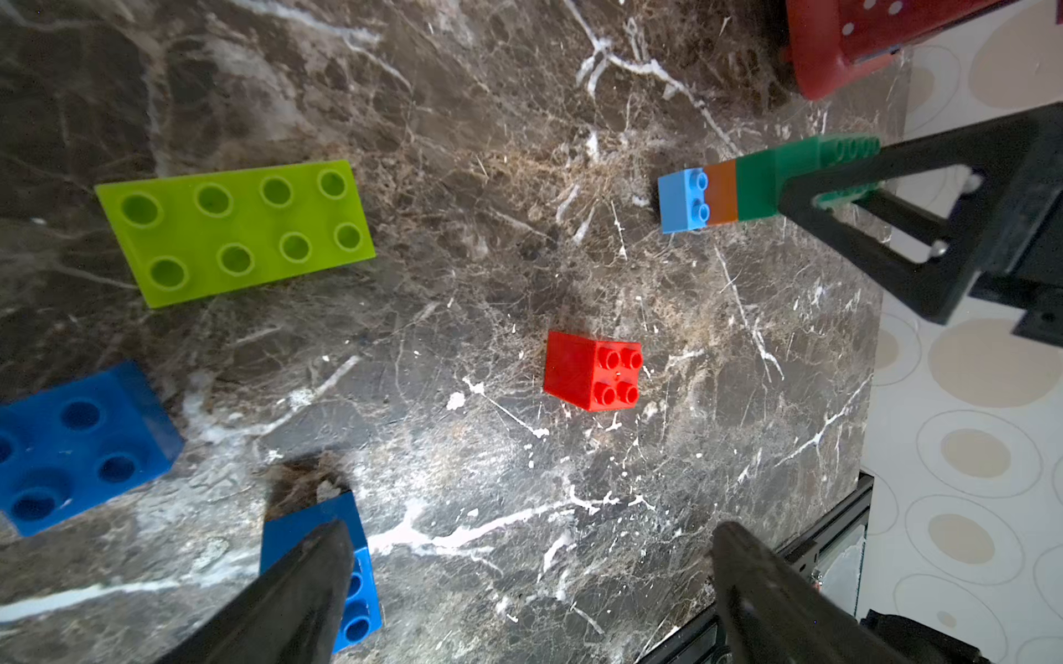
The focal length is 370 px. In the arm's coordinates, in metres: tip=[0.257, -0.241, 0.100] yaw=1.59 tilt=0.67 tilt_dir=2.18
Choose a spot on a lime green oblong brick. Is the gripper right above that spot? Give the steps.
Lime green oblong brick: at (212, 233)
Where the gripper would land: (416, 429)
Gap right in the picture ≈ -0.065 m
Gap up in the picture ≈ 0.076 m
Picture right, in the arm's axes = (cos(yaw), sin(yaw)) = (cos(1.59), sin(1.59)) = (-0.019, 1.000)
Picture up, in the arm's axes = (-sin(yaw), cos(yaw)) = (-1.000, -0.019)
Move = gap right * picture right + gap up * picture up = -0.065 * (-0.019, 1.000) + 0.076 * (-1.000, -0.019) = (-0.075, -0.066) m
Goal = tip + move = (0.257, -0.241) + (-0.075, -0.066) = (0.182, -0.307) m
Distance to move = sqrt((-0.075)^2 + (-0.066)^2) = 0.100 m
Lined up (within 0.02 m)? 0.100 >= 0.02, so no
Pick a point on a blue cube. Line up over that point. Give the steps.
Blue cube: at (90, 439)
Where the gripper would land: (416, 429)
Gap right in the picture ≈ -0.095 m
Gap up in the picture ≈ 0.024 m, after correcting for the viewing angle (in raw pixels, the point is below the landing spot)
Picture right, in the arm's axes = (cos(yaw), sin(yaw)) = (cos(1.59), sin(1.59)) = (-0.019, 1.000)
Picture up, in the arm's axes = (-sin(yaw), cos(yaw)) = (-1.000, -0.019)
Move = gap right * picture right + gap up * picture up = -0.095 * (-0.019, 1.000) + 0.024 * (-1.000, -0.019) = (-0.022, -0.095) m
Goal = tip + move = (0.257, -0.241) + (-0.022, -0.095) = (0.235, -0.336) m
Distance to move = sqrt((-0.022)^2 + (-0.095)^2) = 0.098 m
Already lined up (within 0.02 m)? 0.098 >= 0.02, so no
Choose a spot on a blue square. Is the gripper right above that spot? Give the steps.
Blue square: at (681, 187)
Where the gripper would land: (416, 429)
Gap right in the picture ≈ 0.148 m
Gap up in the picture ≈ 0.113 m
Picture right, in the arm's axes = (cos(yaw), sin(yaw)) = (cos(1.59), sin(1.59)) = (-0.019, 1.000)
Picture up, in the arm's axes = (-sin(yaw), cos(yaw)) = (-1.000, -0.019)
Move = gap right * picture right + gap up * picture up = 0.148 * (-0.019, 1.000) + 0.113 * (-1.000, -0.019) = (-0.116, 0.146) m
Goal = tip + move = (0.257, -0.241) + (-0.116, 0.146) = (0.141, -0.095) m
Distance to move = sqrt((-0.116)^2 + 0.146^2) = 0.186 m
Lined up (within 0.02 m)? 0.186 >= 0.02, so no
